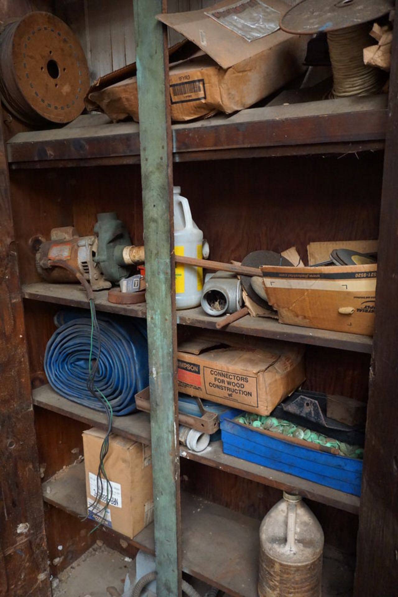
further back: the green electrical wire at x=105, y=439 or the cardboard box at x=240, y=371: green electrical wire
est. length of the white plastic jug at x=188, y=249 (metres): 0.29
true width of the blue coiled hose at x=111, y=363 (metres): 0.30
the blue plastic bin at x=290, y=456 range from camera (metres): 1.49
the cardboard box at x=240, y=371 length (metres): 0.31
